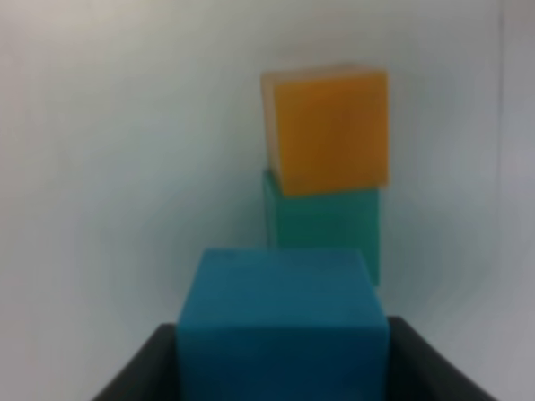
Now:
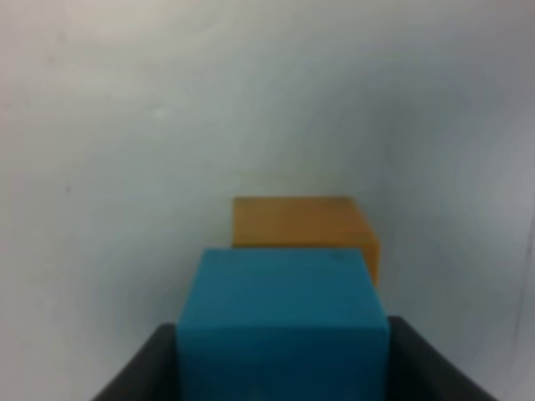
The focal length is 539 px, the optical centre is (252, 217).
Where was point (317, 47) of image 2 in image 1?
out of view
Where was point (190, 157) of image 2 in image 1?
[224, 39]
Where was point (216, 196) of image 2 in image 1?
[247, 71]
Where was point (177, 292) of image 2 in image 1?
[222, 157]
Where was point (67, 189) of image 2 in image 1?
[128, 75]
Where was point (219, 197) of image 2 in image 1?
[249, 72]
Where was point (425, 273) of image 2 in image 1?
[420, 124]
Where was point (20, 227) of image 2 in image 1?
[93, 110]
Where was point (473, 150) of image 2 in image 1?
[449, 13]
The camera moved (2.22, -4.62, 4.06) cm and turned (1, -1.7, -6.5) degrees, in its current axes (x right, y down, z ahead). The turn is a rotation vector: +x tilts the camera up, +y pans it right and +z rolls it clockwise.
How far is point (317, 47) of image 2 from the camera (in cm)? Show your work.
Same point in image 1: out of view, so can't triangulate
Depth: about 16.1 cm
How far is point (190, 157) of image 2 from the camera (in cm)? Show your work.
Same point in image 1: (224, 39)
Lens distortion: small
With the camera's turn undone = (224, 39) rotated by (-1, 1.7, 6.5) degrees = (260, 48)
Parallax in y = 48 - 157 = -109 px
Pixels from centre = 48 - 217 = -169 px
Depth = (focal length * move down - pixels from centre * move ahead) / parallax = (539 * (-4.62) - (-169) * 4.06) / (-109) = (-2490.18 - (-686.14)) / (-109) = -1804.04 / (-109) = 16.6 cm
